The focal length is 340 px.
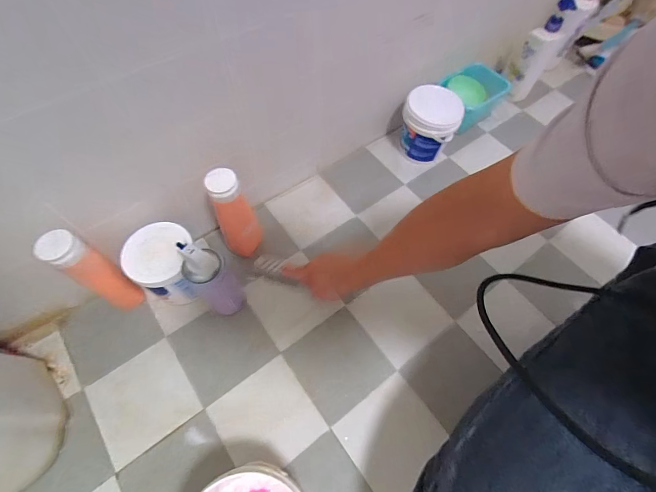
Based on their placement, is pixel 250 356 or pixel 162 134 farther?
pixel 250 356

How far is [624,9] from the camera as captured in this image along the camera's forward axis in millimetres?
1025

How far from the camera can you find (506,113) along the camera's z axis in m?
0.935

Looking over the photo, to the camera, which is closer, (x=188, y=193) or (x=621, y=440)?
(x=621, y=440)

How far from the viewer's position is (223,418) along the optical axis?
56.0cm

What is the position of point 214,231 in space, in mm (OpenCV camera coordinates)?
(-244, -32, 720)

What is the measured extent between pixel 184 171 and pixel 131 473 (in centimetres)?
49.7

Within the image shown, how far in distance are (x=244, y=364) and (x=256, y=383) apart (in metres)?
0.041

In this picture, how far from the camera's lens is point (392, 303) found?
0.660 meters

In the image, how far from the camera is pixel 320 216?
0.758m

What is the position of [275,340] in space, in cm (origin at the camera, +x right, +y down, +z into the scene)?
(-9.7, 17.5, 62.0)

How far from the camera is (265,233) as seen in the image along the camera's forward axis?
0.721 m

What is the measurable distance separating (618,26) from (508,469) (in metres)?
1.397

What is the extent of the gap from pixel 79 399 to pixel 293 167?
1.950 ft

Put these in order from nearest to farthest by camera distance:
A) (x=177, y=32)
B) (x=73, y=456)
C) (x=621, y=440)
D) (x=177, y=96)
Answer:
(x=621, y=440), (x=177, y=32), (x=177, y=96), (x=73, y=456)

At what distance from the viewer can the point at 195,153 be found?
0.589m

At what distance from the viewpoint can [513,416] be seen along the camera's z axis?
0.336 m

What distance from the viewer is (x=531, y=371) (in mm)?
356

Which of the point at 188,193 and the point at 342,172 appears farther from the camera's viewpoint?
the point at 342,172

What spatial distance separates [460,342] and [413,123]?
46.7 cm

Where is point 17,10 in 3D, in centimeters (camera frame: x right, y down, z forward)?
(-30.3, -23.0, 33.0)

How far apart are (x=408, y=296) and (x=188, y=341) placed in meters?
0.427

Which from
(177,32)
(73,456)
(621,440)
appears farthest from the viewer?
(73,456)
